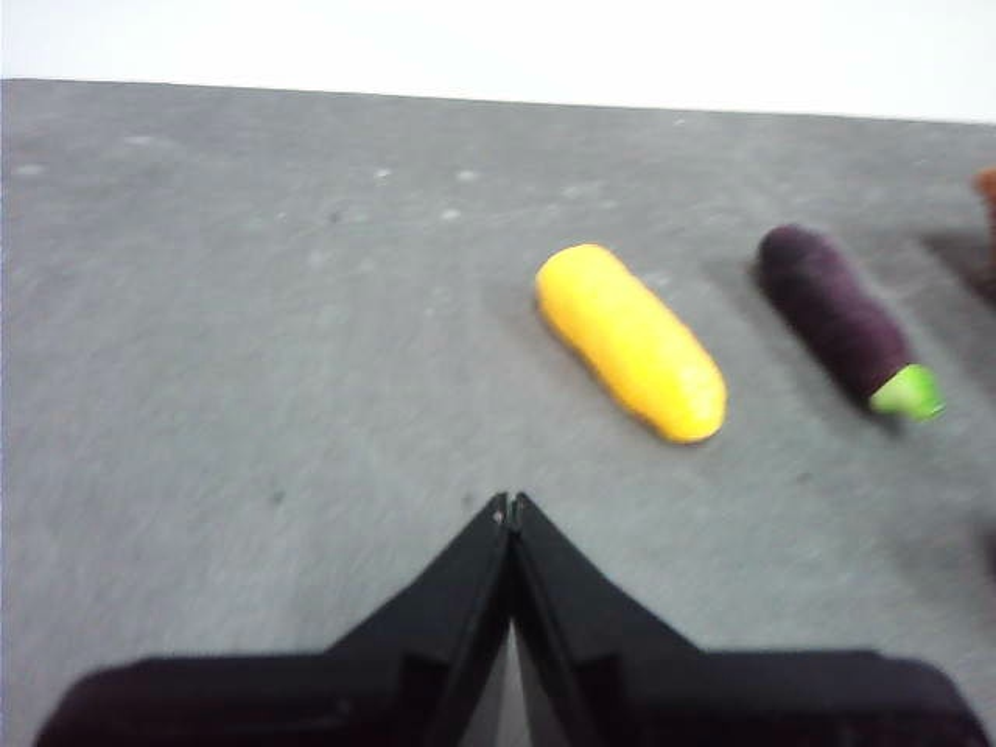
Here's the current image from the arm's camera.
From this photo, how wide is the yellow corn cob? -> In reality, the yellow corn cob is 1.8 inches wide.
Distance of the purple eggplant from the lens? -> From where the picture was taken, the purple eggplant is about 15.2 inches away.
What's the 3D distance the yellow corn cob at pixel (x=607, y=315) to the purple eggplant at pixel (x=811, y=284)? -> Measured in 3D, the distance from the yellow corn cob at pixel (x=607, y=315) to the purple eggplant at pixel (x=811, y=284) is 5.1 inches.
